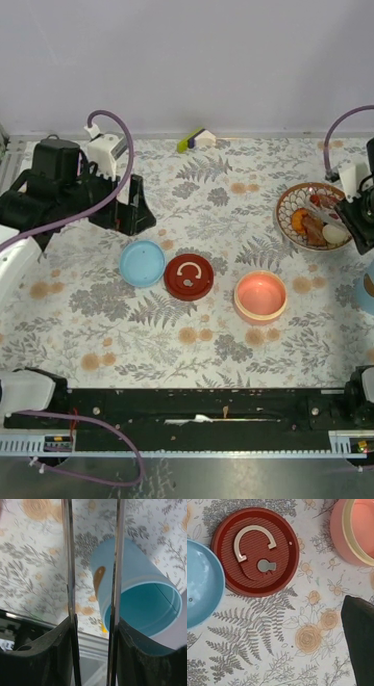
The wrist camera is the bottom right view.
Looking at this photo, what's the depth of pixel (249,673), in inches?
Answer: 16.3
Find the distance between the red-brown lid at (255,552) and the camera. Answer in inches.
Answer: 15.6
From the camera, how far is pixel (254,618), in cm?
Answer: 41.6
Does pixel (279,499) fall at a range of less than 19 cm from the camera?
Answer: nope
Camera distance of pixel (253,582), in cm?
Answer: 40.0
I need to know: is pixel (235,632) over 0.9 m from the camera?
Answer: nope
